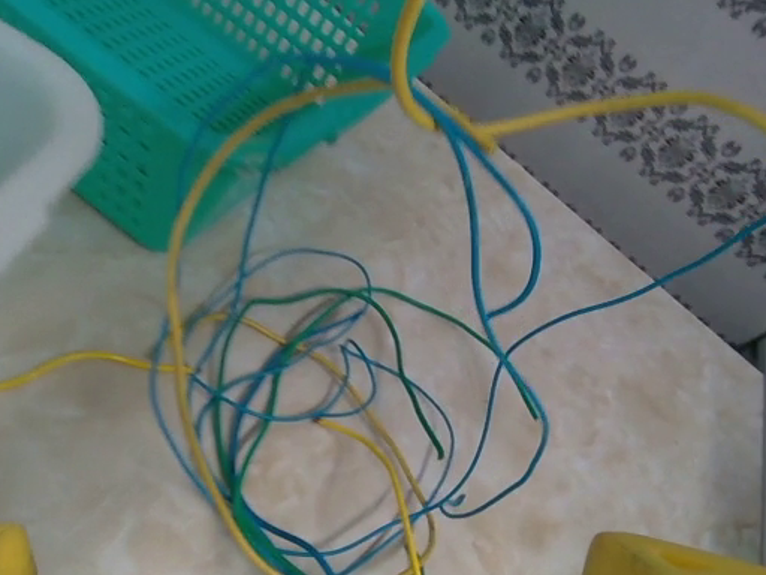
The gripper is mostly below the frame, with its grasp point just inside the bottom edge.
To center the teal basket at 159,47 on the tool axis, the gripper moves 103 mm to the left and 78 mm up.
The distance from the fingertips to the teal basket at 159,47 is 401 mm.
